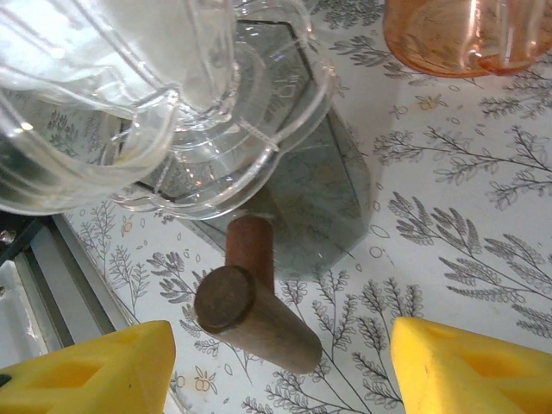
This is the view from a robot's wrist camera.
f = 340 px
What is the Euclidean distance between the point at x=282, y=62 and the point at x=285, y=204?
(a) 5 cm
(b) 2 cm
(c) 3 cm
Answer: (a)
I'd like the distance from the camera to the point at x=234, y=351.
(a) 34 cm
(b) 10 cm
(c) 18 cm
Answer: (c)
Of the point at x=392, y=28 and the point at x=282, y=62, is the latter farther from the camera?
(a) No
(b) Yes
Answer: (a)
How much farther from the viewer is the point at x=66, y=221 than the point at x=426, y=388?
(a) 14 cm
(b) 8 cm
(c) 22 cm
Answer: (c)
